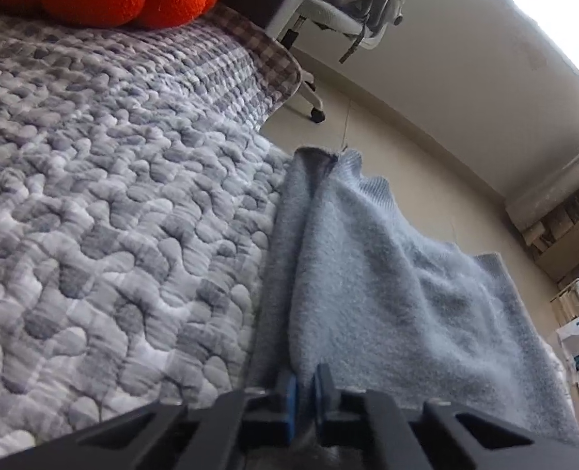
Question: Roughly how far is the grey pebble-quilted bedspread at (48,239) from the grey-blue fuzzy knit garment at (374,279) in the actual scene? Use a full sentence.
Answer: The straight-line distance between the grey pebble-quilted bedspread at (48,239) and the grey-blue fuzzy knit garment at (374,279) is 7.4 inches.

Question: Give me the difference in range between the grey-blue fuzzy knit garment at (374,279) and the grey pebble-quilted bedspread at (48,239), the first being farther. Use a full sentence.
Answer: Along the optical axis, the grey-blue fuzzy knit garment at (374,279) is offset behind the grey pebble-quilted bedspread at (48,239) by 2.8 inches.

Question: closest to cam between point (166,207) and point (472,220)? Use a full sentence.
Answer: Of point (472,220) and point (166,207), the one nearer the lens is point (166,207).

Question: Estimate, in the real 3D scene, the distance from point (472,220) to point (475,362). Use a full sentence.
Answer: A string stretched from point (472,220) to point (475,362) would measure 73.4 inches.

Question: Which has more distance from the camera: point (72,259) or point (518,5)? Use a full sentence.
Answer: In this photo, of point (518,5) and point (72,259), the more distant one is point (518,5).

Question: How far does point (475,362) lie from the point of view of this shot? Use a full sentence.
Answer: From the lens, point (475,362) is about 8.8 inches away.

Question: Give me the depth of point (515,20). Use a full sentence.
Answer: Point (515,20) is at a depth of 66.5 inches.

